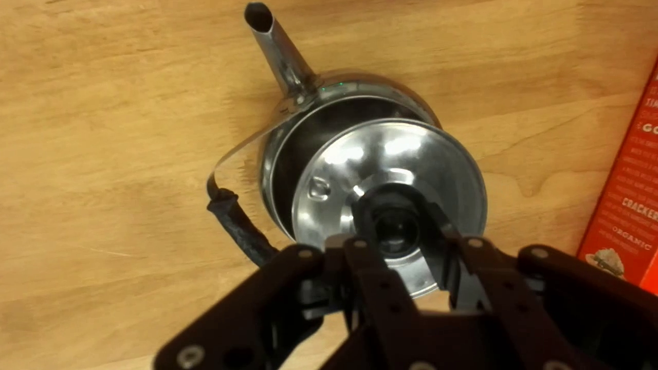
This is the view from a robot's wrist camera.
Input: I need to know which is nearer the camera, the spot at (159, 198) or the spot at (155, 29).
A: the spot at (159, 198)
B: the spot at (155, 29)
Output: B
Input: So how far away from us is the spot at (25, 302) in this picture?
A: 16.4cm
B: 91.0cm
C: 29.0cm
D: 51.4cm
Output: C
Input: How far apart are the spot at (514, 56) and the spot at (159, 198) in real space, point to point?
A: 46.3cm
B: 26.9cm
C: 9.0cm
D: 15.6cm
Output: B
